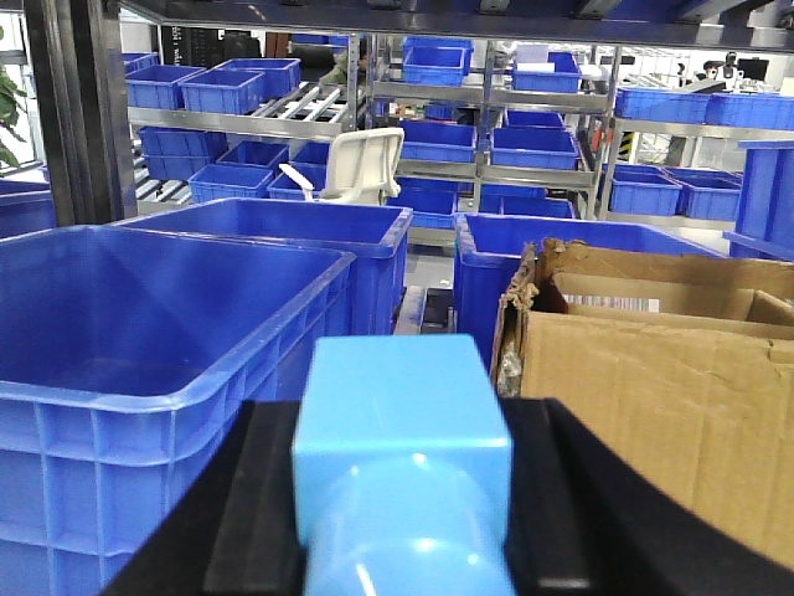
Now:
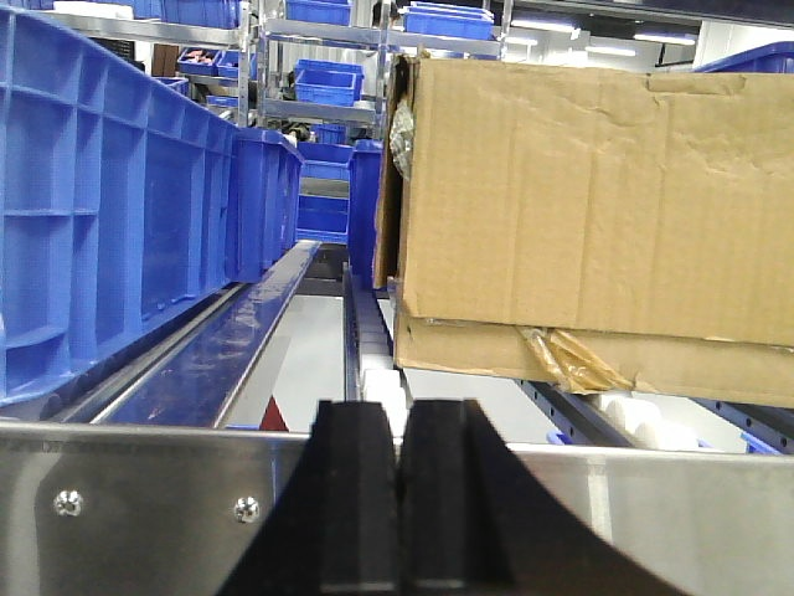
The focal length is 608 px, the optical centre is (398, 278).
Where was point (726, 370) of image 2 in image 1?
out of view
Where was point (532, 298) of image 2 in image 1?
hidden
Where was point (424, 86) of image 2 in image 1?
[533, 340]
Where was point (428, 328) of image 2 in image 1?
hidden
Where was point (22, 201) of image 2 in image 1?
hidden
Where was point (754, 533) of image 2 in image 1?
out of view
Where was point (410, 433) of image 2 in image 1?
on the gripper
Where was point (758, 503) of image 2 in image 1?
out of view
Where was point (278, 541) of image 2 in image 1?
on the gripper
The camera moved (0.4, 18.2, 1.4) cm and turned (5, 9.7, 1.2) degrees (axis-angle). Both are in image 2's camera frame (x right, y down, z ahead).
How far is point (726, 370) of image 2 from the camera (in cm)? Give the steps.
Same point in image 1: out of view, so can't triangulate
Depth by eye ≈ 37.2 cm
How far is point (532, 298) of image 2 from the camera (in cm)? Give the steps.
Same point in image 1: hidden, so can't triangulate
Depth by eye ≈ 36.7 cm
